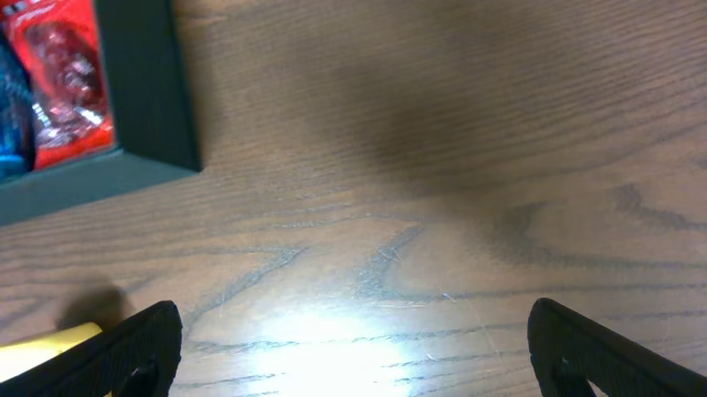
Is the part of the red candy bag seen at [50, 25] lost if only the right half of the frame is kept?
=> Yes
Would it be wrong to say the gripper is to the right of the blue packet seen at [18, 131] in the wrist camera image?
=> No
